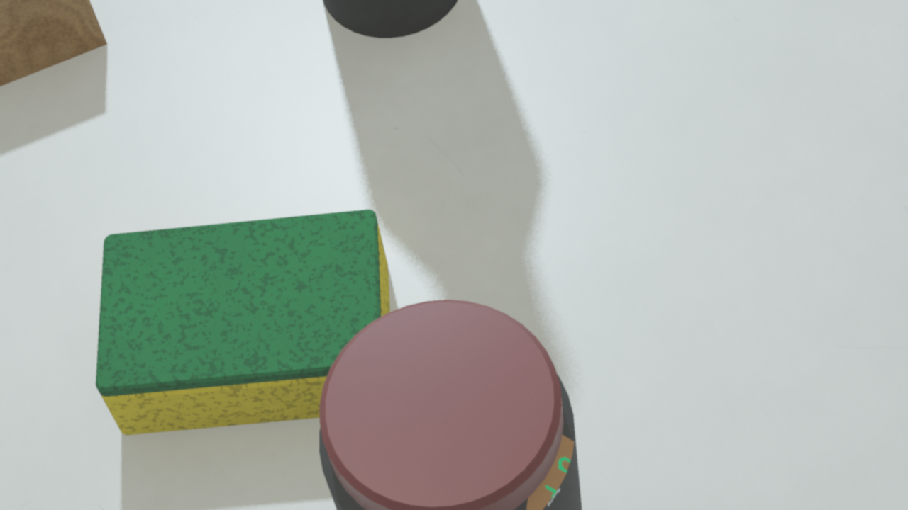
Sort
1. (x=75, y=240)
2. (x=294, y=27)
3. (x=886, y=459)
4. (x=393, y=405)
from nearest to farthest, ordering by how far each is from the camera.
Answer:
1. (x=393, y=405)
2. (x=886, y=459)
3. (x=75, y=240)
4. (x=294, y=27)

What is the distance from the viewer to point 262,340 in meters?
0.64

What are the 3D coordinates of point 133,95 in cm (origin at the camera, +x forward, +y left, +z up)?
(74.8, 12.9, 6.4)

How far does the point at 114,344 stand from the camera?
0.64 metres

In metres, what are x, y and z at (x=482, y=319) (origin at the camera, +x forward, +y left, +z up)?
(0.534, -0.008, -0.019)

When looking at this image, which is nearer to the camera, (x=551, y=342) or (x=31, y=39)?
(x=551, y=342)

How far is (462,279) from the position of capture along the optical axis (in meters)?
0.69

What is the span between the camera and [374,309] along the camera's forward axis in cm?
64.1

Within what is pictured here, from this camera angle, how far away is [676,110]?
28.30 inches

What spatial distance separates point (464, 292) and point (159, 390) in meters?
0.12

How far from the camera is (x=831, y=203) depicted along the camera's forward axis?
690mm

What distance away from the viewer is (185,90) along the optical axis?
747 millimetres

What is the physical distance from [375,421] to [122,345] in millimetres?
155

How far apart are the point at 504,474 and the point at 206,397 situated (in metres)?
0.17

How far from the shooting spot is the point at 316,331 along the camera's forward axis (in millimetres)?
639

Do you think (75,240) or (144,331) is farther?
(75,240)

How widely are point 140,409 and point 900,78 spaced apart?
314 mm

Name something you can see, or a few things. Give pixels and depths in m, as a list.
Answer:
- sponge [233, 318]: 0.645 m
